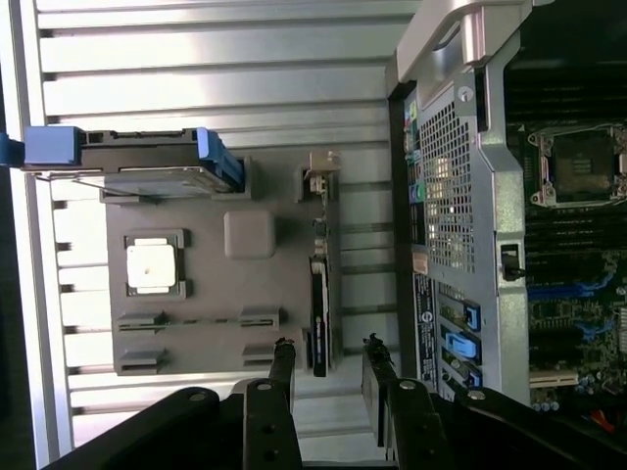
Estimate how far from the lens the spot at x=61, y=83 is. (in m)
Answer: 0.363m.
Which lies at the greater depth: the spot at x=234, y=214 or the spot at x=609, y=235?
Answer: The spot at x=609, y=235.
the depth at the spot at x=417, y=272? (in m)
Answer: 0.347m.
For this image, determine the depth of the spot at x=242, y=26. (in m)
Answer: 0.363m.
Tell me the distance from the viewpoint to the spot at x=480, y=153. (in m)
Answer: 0.217m.
